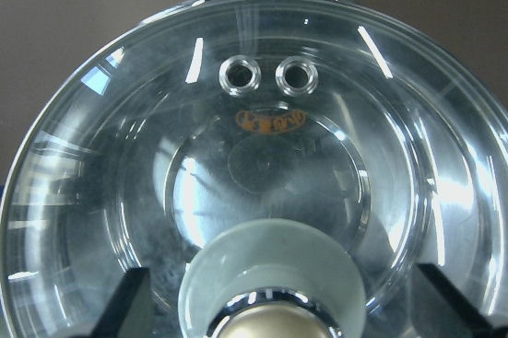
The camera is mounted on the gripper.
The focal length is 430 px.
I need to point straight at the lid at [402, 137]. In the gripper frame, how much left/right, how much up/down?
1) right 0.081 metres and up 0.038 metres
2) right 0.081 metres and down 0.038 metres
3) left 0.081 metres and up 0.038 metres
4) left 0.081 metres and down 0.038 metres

1

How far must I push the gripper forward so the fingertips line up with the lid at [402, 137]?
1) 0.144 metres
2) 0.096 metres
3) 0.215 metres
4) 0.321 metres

2

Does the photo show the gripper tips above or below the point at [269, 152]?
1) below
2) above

1

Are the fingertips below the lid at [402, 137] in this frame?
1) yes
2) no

1

